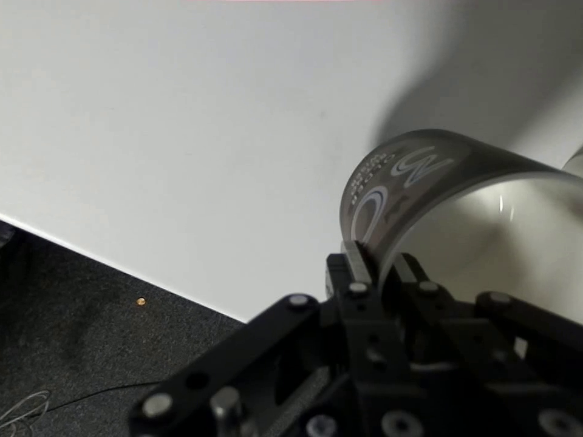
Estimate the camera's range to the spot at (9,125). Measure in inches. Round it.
8 in
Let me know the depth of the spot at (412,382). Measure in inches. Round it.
3 in
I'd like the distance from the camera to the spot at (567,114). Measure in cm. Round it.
28 cm
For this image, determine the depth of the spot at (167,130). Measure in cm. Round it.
22 cm
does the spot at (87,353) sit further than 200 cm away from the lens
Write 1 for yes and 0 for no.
0
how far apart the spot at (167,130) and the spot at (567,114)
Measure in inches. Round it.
10 in
